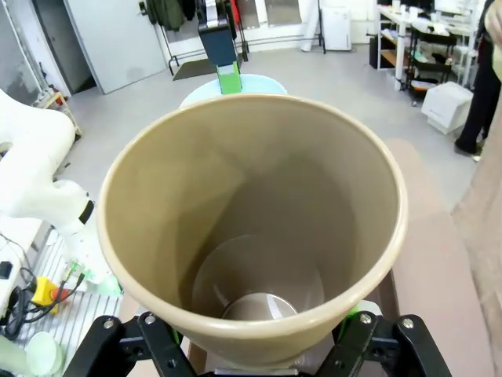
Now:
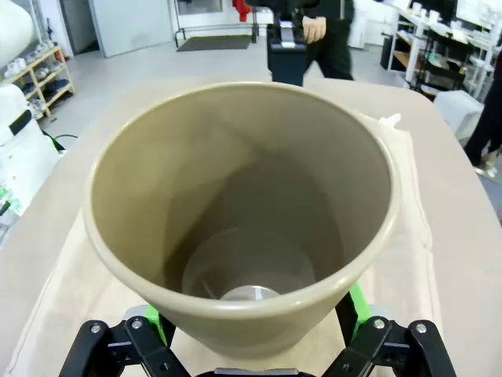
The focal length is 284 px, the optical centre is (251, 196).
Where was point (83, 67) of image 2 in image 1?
[84, 106]
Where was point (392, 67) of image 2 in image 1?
[381, 66]
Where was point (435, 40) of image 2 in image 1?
[418, 37]
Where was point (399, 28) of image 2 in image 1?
[382, 27]
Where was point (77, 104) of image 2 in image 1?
[86, 146]
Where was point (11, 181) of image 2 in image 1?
[84, 258]
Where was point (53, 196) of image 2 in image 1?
hidden
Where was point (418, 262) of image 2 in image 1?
[400, 290]
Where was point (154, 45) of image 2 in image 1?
[149, 75]
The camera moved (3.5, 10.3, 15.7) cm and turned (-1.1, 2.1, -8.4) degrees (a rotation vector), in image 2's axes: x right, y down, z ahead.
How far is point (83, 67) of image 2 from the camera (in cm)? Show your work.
Same point in image 1: (84, 106)
Lens distortion: too large to triangulate
Depth ≈ 331.5 cm
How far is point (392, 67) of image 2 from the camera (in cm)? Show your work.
Same point in image 1: (381, 66)
Lens distortion: too large to triangulate
Depth ≈ 262.3 cm
